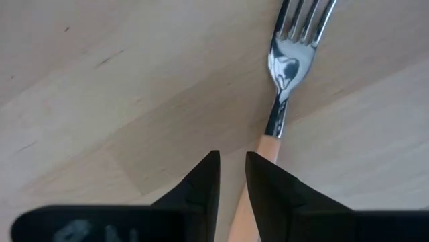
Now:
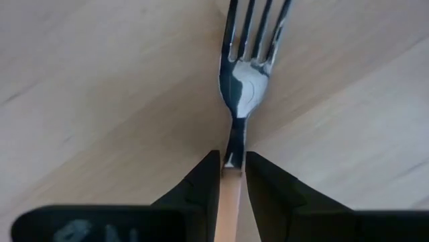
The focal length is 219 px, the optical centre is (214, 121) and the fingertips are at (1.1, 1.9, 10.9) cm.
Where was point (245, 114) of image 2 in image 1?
[287, 92]
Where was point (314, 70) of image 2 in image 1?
[360, 55]
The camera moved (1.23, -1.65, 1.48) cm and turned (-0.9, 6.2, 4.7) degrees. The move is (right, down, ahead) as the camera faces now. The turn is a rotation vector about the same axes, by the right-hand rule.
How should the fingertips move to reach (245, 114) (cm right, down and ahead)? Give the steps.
Same point in image 1: (287, 92)
Lens distortion: small
Without the rotation = (287, 92) rotated by (0.9, -6.2, -4.7) degrees = (259, 85)
Parallax in y = 85 - 114 = -29 px
Pixels from centre = 85 - 121 = -36 px
Depth = (focal length * move down - pixels from centre * move ahead) / parallax = (219 * (-1.65) - (-36) * 1.48) / (-29) = (-361.35 - (-53.28)) / (-29) = -308.07 / (-29) = 10.6 cm
Right of the camera = (x - centre x) * depth / focal length = (245 - 214) * 10.6 / 219 = 1.5 cm
Down from the camera = (y - centre y) * depth / focal length = (114 - 121) * 10.6 / 219 = -0.3 cm
From the fingertips = (right, down, depth) - fingertips = (1.5, -0.3, 10.6) - (1.1, 1.9, 10.9) = (0.4, -2.2, -0.3) cm
Between the fingers? no
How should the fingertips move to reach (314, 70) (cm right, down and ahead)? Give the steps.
Same point in image 1: (360, 55)
Lens distortion: small
Without the rotation = (360, 55) rotated by (0.9, -6.2, -4.7) degrees = (323, 45)
Parallax in y = 45 - 70 = -25 px
Pixels from centre = 45 - 121 = -76 px
Depth = (focal length * move down - pixels from centre * move ahead) / parallax = (219 * (-1.65) - (-76) * 1.48) / (-25) = (-361.35 - (-112.48)) / (-25) = -248.87 / (-25) = 10.0 cm
Right of the camera = (x - centre x) * depth / focal length = (314 - 214) * 10.0 / 219 = 4.6 cm
Down from the camera = (y - centre y) * depth / focal length = (70 - 121) * 10.0 / 219 = -2.3 cm
From the fingertips = (right, down, depth) - fingertips = (4.6, -2.3, 10.0) - (1.1, 1.9, 10.9) = (3.5, -4.2, -0.9) cm
Between the fingers? no
